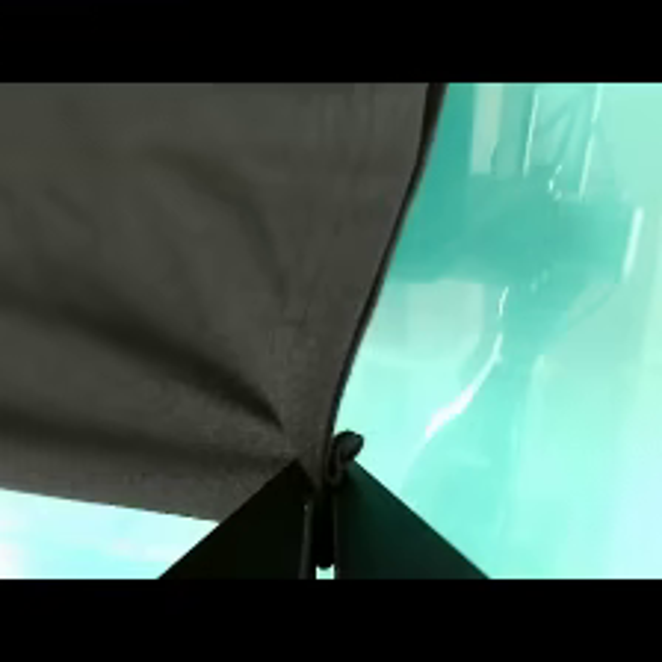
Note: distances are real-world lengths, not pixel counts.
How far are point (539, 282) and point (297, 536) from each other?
16.3cm

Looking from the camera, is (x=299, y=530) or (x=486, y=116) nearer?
(x=299, y=530)

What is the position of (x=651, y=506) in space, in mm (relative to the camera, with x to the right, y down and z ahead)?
(143, 55, 267)

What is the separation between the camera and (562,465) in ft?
0.885

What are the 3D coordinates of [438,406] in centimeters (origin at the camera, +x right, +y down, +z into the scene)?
(6.1, 1.6, 27.3)

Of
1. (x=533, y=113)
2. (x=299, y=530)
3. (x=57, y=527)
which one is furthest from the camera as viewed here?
(x=57, y=527)

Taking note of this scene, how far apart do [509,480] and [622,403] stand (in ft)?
0.175

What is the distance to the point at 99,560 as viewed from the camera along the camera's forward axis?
1.190ft

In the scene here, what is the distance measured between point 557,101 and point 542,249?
48mm

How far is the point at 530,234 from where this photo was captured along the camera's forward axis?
236mm

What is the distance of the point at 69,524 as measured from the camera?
358 millimetres

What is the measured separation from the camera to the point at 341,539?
0.442ft

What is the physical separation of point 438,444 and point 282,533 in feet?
0.569

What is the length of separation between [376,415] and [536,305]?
3.03 inches

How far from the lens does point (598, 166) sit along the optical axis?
0.728 ft

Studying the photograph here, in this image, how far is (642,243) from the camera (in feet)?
0.748

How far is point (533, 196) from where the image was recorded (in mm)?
231

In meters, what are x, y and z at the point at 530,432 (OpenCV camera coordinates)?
(0.096, 0.026, 0.268)

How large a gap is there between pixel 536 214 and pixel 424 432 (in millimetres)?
97

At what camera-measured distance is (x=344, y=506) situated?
0.139m

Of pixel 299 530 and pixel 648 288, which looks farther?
pixel 648 288

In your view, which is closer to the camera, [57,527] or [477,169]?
[477,169]

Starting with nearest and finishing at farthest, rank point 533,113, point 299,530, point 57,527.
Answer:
point 299,530, point 533,113, point 57,527
